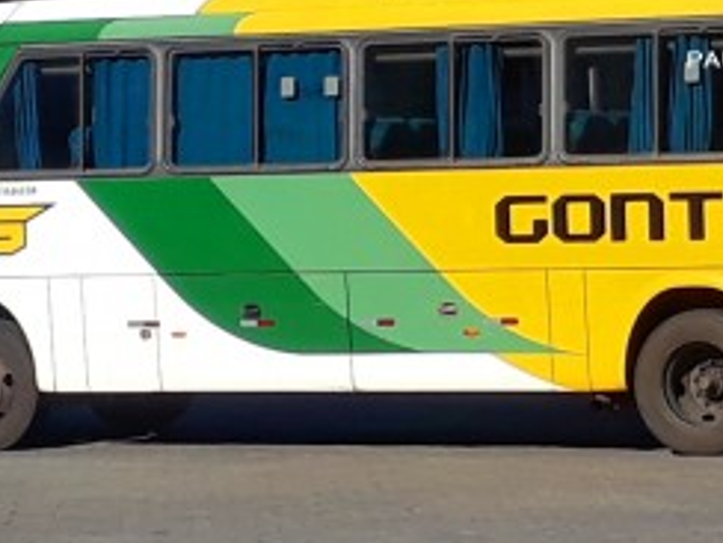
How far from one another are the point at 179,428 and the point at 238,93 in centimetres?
323

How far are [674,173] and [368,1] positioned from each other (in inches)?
95.3

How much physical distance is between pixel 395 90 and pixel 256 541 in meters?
5.04

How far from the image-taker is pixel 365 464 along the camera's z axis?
17972mm

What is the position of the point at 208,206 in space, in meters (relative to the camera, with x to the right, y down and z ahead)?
(-1.00, -0.43, 19.07)

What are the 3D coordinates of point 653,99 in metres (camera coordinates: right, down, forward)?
(1.83, -1.08, 18.03)

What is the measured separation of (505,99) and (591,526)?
458 centimetres

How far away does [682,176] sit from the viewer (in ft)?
58.7

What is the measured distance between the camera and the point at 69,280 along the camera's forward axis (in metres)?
19.5

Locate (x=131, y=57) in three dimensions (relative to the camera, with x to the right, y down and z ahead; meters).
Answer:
(-1.52, -1.42, 19.40)

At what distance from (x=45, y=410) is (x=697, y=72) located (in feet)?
17.1

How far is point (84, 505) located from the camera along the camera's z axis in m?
16.1

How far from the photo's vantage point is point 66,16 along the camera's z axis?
64.6 feet

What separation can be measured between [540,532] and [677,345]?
3.86 metres

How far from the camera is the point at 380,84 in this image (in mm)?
18731

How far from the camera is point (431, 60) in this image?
18630 mm

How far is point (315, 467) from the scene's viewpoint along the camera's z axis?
17.9 metres

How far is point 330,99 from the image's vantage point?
1882cm
